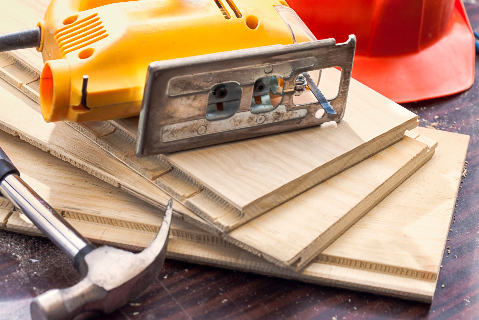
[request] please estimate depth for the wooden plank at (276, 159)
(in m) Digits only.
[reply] 0.515
